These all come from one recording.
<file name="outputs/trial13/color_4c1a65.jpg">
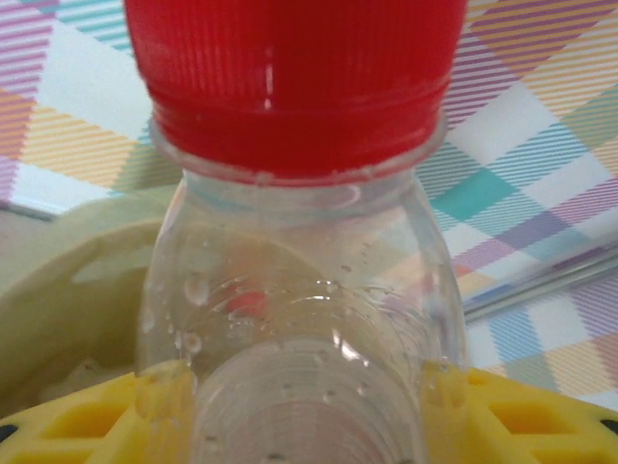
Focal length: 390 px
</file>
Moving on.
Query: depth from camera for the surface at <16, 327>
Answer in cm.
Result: 17.6 centimetres
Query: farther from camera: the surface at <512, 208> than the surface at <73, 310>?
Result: Yep
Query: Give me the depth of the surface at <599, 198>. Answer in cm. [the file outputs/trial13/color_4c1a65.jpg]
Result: 56.1 centimetres
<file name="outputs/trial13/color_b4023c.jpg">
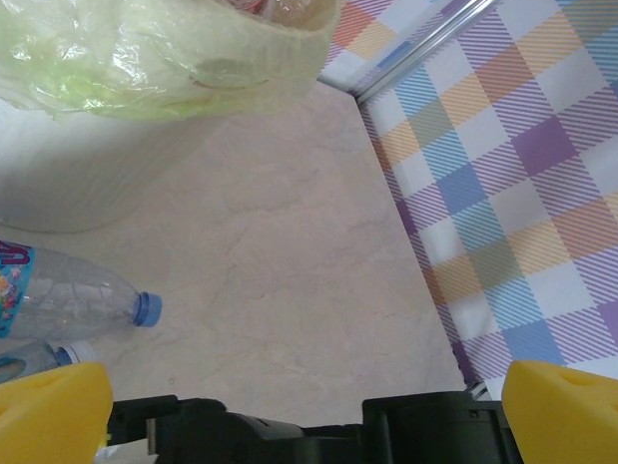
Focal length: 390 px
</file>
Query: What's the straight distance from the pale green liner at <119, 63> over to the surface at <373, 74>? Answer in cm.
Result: 88.1 centimetres
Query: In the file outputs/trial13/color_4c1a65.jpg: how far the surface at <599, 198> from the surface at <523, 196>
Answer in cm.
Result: 12.5 centimetres
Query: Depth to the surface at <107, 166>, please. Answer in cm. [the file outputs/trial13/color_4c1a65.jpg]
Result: 40.4 centimetres
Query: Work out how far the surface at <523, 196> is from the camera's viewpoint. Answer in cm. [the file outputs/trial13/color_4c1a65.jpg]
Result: 53.6 centimetres
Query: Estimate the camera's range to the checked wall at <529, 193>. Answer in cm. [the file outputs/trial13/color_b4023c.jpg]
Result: 77.7 centimetres
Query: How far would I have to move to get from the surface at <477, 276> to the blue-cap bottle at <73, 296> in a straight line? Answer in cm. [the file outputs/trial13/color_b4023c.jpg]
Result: 76.9 centimetres
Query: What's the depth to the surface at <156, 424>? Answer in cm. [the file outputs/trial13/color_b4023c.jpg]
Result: 22.9 centimetres
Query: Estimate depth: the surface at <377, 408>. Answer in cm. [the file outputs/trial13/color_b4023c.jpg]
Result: 19.8 centimetres
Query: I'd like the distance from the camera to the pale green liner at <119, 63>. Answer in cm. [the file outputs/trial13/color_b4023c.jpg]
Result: 18.3 centimetres
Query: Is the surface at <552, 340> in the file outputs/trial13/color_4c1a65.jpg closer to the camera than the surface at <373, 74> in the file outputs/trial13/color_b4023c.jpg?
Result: Yep
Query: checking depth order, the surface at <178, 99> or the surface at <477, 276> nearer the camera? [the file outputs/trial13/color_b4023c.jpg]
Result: The surface at <178, 99>
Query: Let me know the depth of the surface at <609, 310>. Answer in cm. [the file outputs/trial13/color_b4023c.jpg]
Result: 69.0 centimetres
